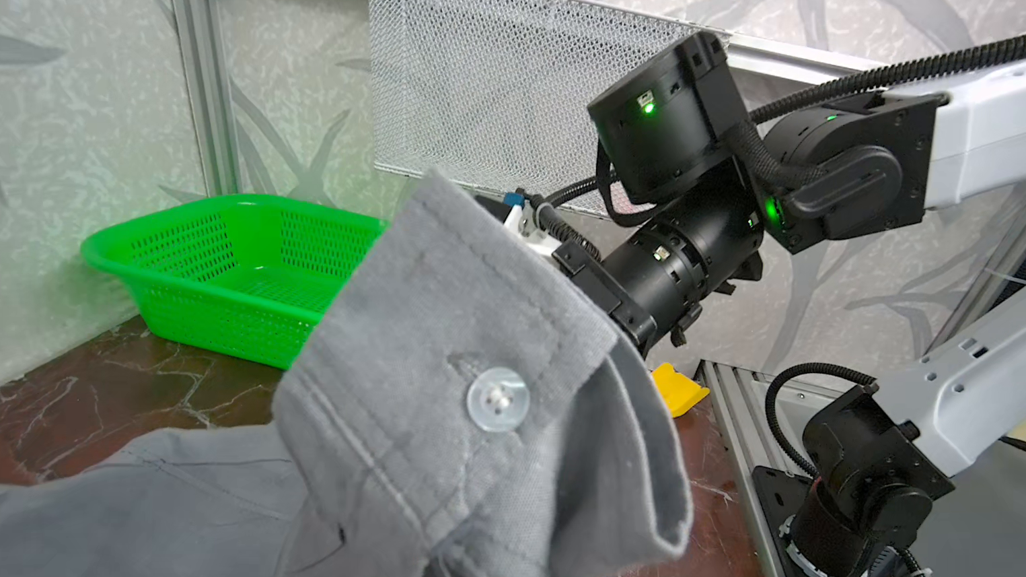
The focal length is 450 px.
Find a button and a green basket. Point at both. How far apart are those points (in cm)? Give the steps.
Button: pixel (496, 392), depth: about 8.1 cm
Green basket: pixel (237, 268), depth: about 62.4 cm
Offset in the image plane: about 42.3 cm
Depth offset = 62.4 - 8.1 = 54.3 cm
Distance = sqrt(offset in the image plane^2 + depth offset^2) = sqrt(42.3^2 + 54.3^2) = 68.8 cm
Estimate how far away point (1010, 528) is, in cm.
50.2
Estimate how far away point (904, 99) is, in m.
0.232
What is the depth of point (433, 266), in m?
0.090
